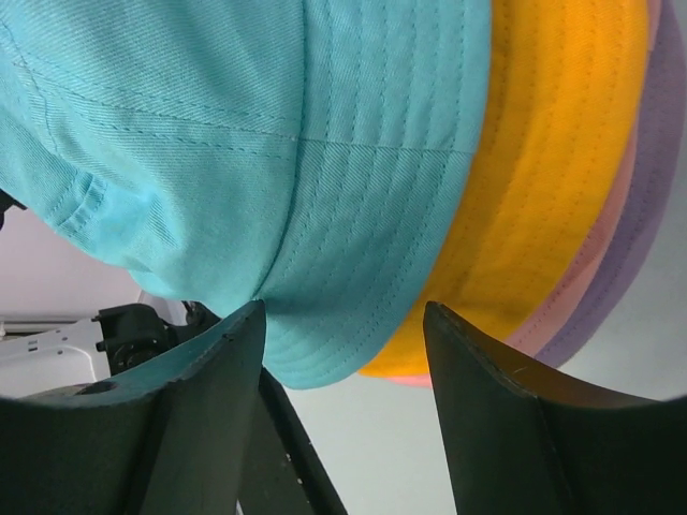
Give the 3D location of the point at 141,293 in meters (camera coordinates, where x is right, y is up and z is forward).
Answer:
(-0.416, -0.089, 0.851)

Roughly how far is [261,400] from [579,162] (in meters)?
0.472

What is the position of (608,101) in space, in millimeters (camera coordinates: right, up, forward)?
(79, 44, 127)

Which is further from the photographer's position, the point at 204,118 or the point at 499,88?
the point at 499,88

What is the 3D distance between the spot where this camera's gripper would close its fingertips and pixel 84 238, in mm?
95

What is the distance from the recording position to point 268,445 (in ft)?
1.600

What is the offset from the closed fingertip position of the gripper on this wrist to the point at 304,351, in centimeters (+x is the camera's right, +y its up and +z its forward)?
(-1.5, -2.2, 1.2)

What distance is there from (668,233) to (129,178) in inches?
10.83

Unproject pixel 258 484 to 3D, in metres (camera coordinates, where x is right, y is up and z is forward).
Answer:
(-0.105, -0.281, 0.496)

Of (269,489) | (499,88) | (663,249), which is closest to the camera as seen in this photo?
(499,88)

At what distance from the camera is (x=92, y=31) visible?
0.095 m

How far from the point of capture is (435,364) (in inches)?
5.19

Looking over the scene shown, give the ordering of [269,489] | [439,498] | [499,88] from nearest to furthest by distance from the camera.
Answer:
[499,88] → [439,498] → [269,489]

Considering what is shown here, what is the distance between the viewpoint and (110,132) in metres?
0.104

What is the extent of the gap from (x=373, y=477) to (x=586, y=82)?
0.365 metres

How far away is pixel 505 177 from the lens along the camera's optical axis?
0.448ft

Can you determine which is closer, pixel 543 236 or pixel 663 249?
pixel 543 236

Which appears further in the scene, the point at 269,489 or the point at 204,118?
the point at 269,489

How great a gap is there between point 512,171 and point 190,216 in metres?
0.100

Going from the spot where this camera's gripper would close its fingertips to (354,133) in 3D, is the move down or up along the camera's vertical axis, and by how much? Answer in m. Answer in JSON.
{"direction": "up", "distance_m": 0.049}

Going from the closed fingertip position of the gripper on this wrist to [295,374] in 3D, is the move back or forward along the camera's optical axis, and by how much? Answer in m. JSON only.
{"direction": "forward", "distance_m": 0.026}

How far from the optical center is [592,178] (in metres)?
0.135

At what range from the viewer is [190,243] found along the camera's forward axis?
12.3cm

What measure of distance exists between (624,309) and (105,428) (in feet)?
0.930

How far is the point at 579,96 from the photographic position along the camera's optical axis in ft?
0.417

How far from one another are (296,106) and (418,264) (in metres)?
0.061

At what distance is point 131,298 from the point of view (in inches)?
33.63
